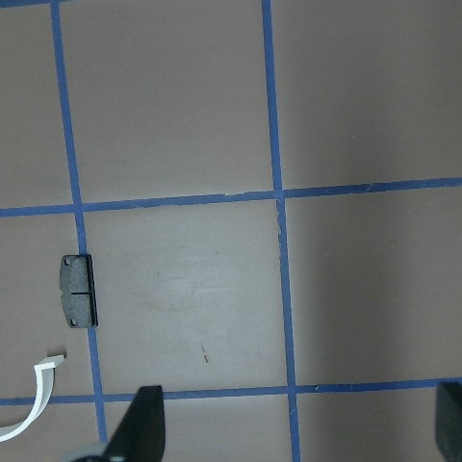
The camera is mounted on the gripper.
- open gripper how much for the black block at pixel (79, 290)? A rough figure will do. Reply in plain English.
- 0.04 meters
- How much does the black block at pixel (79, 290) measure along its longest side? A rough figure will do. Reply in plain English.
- Roughly 0.09 meters.
